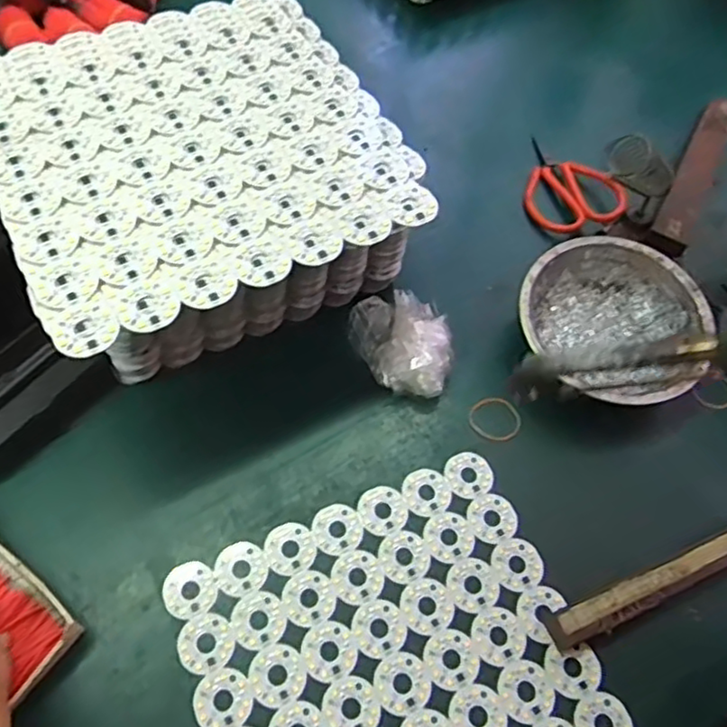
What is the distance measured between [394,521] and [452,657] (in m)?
0.08

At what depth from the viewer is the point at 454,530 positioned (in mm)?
401

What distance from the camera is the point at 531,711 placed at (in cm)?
35.6

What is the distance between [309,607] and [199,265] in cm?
20.3

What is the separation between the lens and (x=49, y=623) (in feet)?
1.15

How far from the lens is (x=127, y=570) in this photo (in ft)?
1.24

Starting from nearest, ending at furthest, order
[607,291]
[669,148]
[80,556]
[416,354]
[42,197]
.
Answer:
[42,197], [80,556], [416,354], [607,291], [669,148]

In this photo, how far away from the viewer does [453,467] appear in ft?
1.39

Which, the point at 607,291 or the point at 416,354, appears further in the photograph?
the point at 607,291

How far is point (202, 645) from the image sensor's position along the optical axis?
1.179 ft

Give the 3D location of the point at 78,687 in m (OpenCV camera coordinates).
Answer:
(-0.152, 0.173, 0.343)

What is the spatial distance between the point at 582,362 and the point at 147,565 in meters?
0.27

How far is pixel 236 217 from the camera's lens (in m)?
0.35

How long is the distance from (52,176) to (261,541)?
24.1 cm

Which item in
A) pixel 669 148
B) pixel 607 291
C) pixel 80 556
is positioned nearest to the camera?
pixel 80 556

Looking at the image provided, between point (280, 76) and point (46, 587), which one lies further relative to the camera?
point (280, 76)

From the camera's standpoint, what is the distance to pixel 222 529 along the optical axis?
393 mm

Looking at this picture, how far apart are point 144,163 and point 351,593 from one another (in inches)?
10.80

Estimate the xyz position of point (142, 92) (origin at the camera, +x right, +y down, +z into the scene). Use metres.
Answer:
(-0.134, -0.165, 0.391)

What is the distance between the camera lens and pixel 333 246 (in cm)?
34.6

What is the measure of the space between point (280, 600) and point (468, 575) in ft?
0.37

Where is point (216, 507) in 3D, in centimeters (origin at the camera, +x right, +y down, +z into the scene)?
(-9.2, 8.9, 40.1)

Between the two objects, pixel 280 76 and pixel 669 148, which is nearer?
pixel 280 76
